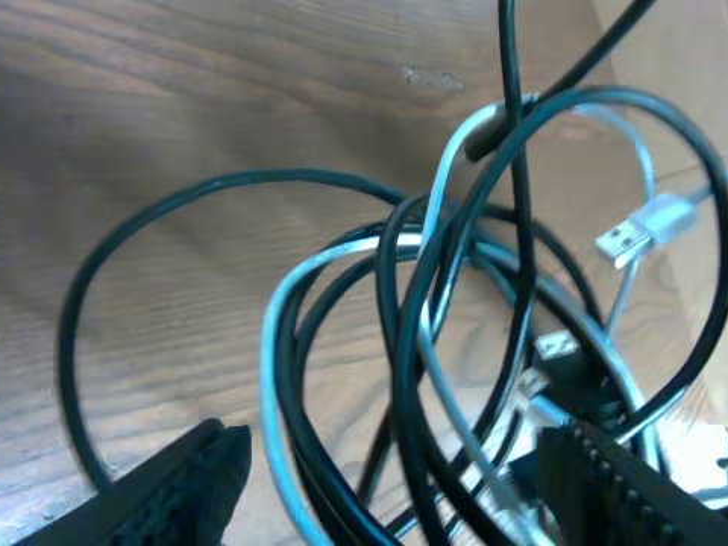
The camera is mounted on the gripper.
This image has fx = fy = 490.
viewer distance to point column 223, row 203 (meters) = 0.286
viewer distance to point column 196, row 31 (meters) = 0.298
viewer distance to point column 466, row 372 (meters) = 0.390
